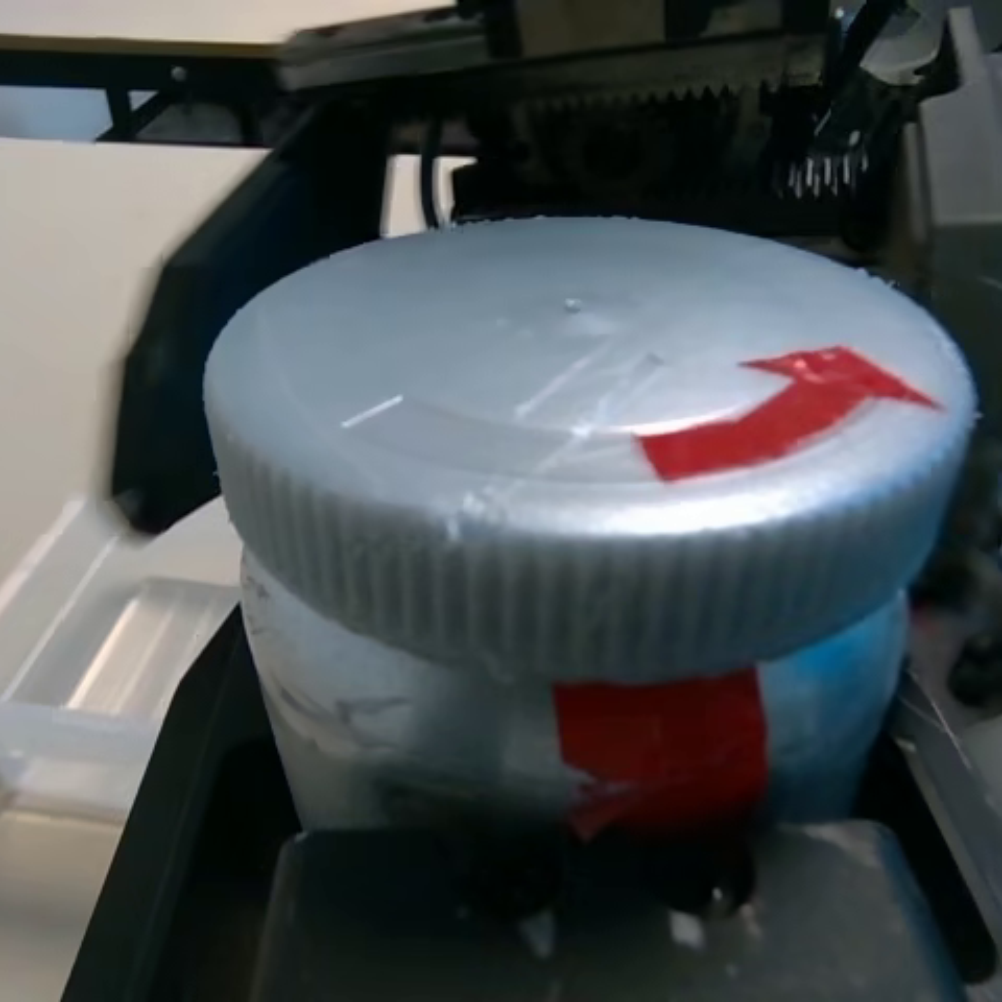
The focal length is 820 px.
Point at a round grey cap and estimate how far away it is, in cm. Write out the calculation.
Pixel: (618, 449)
Endpoints: (216, 450), (961, 450)
Apparent size = 961 - 216 = 745 px
True size ~ 5.5 cm
Distance from the camera = focal length * true size / apparent size = 820 * 5.5 / 745 = 6.1 cm
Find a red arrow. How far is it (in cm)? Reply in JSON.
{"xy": [831, 385], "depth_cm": 6.2}
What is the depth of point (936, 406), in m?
0.060
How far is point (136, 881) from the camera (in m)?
0.068
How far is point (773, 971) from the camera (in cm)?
5.3
